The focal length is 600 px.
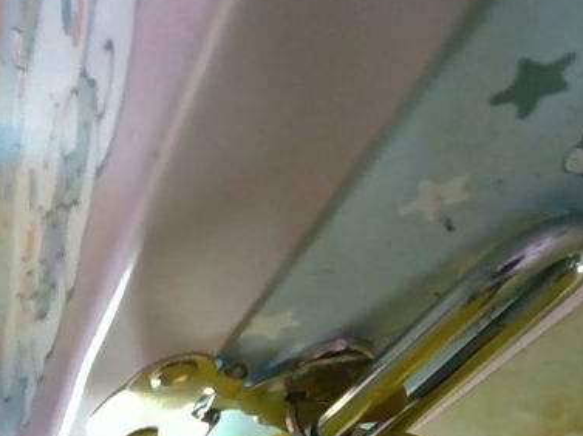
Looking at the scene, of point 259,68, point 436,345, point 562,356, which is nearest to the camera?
point 259,68

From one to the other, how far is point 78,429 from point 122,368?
0.016 meters

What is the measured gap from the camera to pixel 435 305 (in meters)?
0.073

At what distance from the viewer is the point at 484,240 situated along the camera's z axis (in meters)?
0.068

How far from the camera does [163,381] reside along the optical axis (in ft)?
0.235

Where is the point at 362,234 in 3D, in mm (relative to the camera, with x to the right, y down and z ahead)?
(8, 2, 63)

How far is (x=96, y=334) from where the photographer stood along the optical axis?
6.7cm

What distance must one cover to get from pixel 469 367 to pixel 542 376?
28mm

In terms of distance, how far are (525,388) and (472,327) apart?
0.037 meters

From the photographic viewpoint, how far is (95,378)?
0.234 feet

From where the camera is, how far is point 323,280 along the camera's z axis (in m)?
0.067

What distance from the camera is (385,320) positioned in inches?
2.97

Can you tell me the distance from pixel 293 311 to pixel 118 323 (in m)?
0.019

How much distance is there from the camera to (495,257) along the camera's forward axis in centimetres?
7.0

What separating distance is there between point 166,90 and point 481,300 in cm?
4.3

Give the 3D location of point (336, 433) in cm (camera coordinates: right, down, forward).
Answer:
(0.6, 2.8, 7.8)

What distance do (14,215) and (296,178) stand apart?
0.097 meters

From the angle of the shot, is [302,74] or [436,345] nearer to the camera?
[302,74]

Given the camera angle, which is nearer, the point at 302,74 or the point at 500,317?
the point at 302,74

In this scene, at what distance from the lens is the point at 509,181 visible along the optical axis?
62 mm

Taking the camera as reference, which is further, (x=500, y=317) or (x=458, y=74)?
(x=500, y=317)

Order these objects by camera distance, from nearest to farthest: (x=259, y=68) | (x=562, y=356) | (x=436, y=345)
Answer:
(x=259, y=68) → (x=436, y=345) → (x=562, y=356)

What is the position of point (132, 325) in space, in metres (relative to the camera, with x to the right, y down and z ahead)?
(-0.017, 0.011, 0.066)
